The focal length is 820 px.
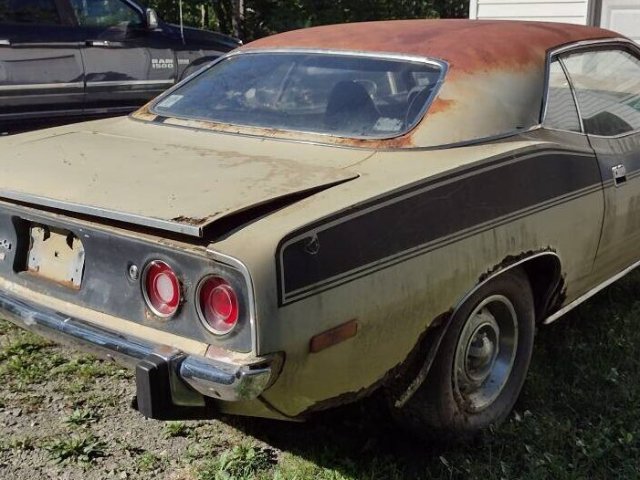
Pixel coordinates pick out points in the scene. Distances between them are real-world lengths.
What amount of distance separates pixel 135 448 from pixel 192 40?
21.9 feet

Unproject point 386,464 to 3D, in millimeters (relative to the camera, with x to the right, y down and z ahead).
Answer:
(233, 782, 2864)

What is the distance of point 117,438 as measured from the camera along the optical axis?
10.1 ft

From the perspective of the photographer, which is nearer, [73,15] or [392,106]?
[392,106]

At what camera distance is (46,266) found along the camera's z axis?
107 inches

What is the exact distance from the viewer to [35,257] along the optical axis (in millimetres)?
2758

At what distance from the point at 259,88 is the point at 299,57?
229mm

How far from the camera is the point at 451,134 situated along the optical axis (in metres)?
2.96

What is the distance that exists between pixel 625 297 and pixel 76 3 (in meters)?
6.04

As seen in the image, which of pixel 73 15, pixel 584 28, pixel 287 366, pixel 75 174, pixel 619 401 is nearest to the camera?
pixel 287 366

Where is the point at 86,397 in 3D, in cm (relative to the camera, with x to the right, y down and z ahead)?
(-96, 64, 338)

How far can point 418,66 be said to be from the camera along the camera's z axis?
10.8 ft

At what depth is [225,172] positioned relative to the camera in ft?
8.68

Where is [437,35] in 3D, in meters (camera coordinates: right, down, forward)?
(0.50, -0.87, 3.45)

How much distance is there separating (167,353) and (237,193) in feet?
1.65

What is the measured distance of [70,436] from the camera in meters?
3.07

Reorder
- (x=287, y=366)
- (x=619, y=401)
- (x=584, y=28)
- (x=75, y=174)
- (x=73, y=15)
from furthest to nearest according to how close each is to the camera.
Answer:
(x=73, y=15)
(x=584, y=28)
(x=619, y=401)
(x=75, y=174)
(x=287, y=366)

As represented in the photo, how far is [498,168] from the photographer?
2872 mm

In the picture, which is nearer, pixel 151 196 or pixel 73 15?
pixel 151 196

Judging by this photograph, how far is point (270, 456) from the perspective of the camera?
294 cm

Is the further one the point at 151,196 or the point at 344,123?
the point at 344,123

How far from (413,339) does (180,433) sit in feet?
3.56

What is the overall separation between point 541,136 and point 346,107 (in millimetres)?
781
